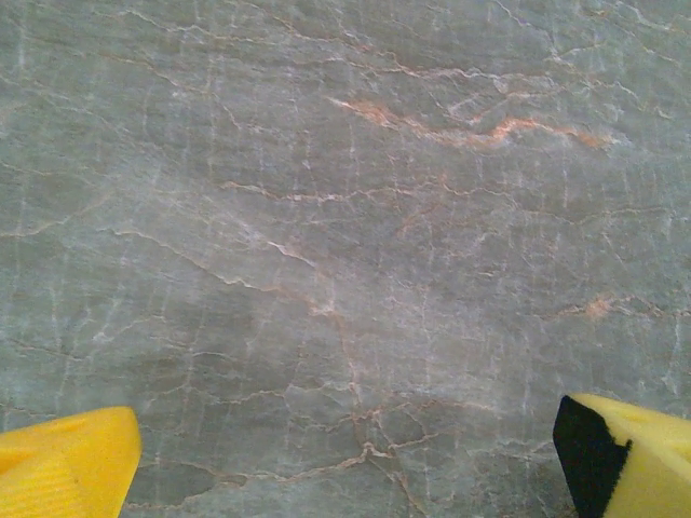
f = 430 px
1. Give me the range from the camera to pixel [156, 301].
About 17.7 cm
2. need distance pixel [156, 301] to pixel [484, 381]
About 16.0 cm
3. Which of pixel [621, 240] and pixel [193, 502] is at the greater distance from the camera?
Pixel [621, 240]
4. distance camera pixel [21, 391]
About 16.0 cm
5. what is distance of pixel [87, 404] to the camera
About 16.5 cm
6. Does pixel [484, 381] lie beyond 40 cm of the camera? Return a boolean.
False
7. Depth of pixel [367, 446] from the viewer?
About 19.3 cm
